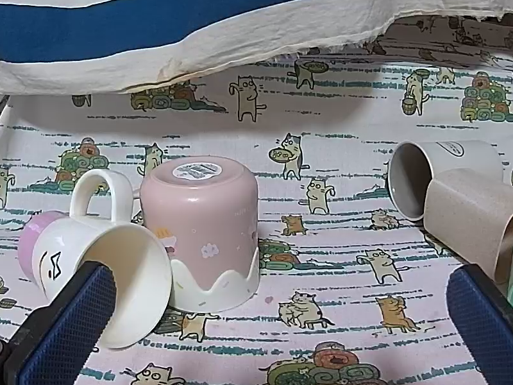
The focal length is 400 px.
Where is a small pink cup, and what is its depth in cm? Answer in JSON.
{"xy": [200, 204], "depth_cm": 23.9}
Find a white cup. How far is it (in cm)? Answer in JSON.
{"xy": [413, 163], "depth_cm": 41.8}
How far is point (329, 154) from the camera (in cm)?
45.2
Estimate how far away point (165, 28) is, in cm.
36.2
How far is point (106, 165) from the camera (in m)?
0.430
